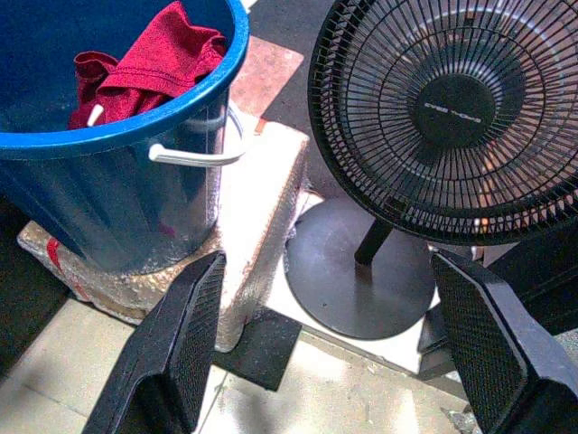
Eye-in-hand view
deeper object, the spot at pixel (293, 130) vs the spot at pixel (236, 311): spot at pixel (293, 130)
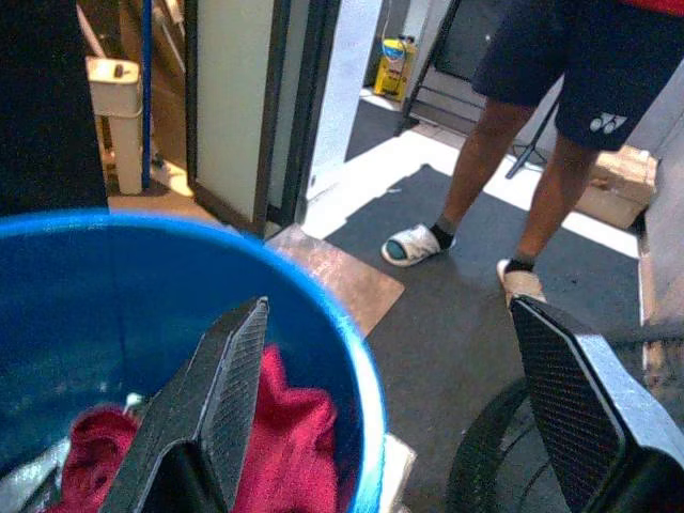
deeper object, the spot at pixel (274, 450) vs the spot at pixel (22, 247): spot at pixel (22, 247)
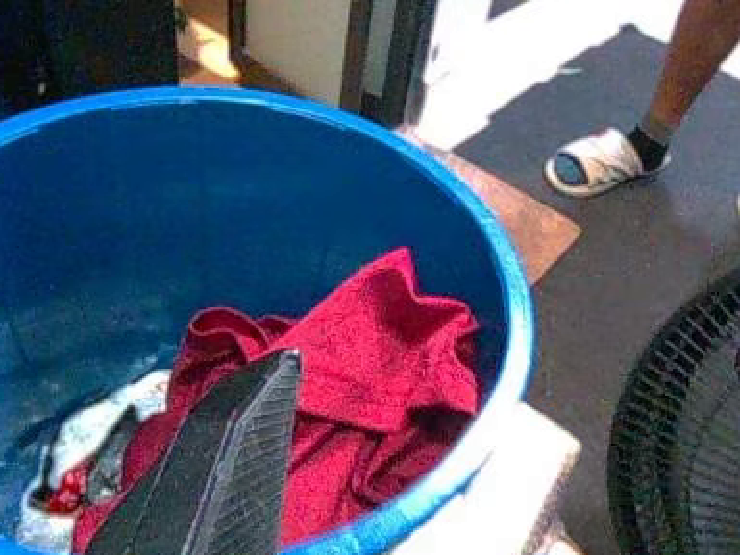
deeper object, the spot at pixel (377, 523) vs the spot at pixel (152, 81): spot at pixel (152, 81)
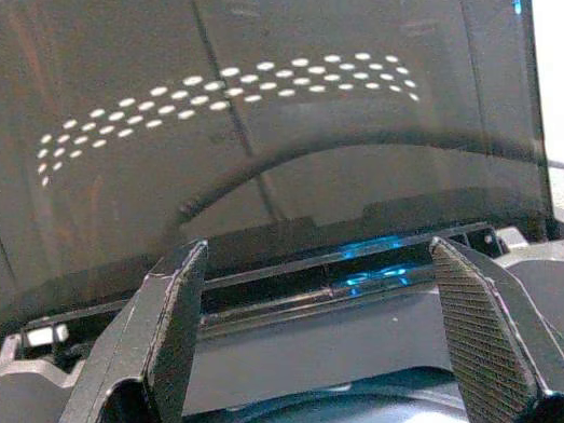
deeper object, the spot at pixel (327, 256) vs the spot at pixel (167, 407): spot at pixel (327, 256)
